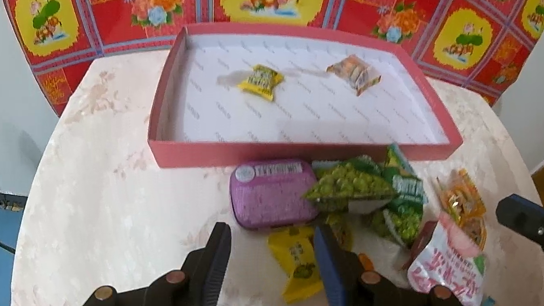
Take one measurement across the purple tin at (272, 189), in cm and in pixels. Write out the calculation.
Real size: about 4.5 cm
Edge pixels: (271, 160), (275, 226)
Apparent size = sqrt((275 - 271)^2 + (226 - 160)^2) = 66 px
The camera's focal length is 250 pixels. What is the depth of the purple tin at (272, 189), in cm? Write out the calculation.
Distance from the camera = focal length * real size / apparent size = 250 * 4.5 / 66 = 17.0 cm
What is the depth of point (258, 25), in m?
0.25
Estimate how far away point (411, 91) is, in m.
0.27
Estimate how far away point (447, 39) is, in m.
0.26
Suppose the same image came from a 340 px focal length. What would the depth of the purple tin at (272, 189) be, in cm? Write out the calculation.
Distance from the camera = focal length * real size / apparent size = 340 * 4.5 / 66 = 23.2 cm
